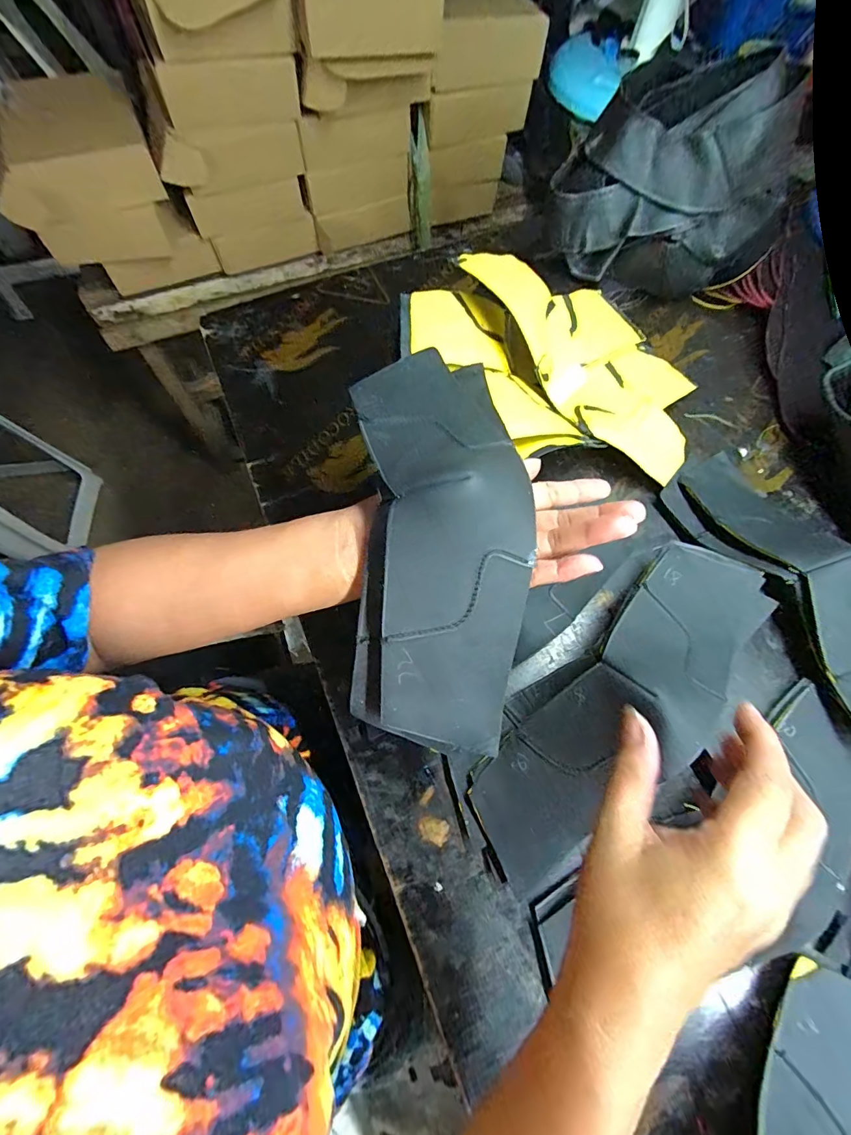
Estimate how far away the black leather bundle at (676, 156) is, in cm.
46.7
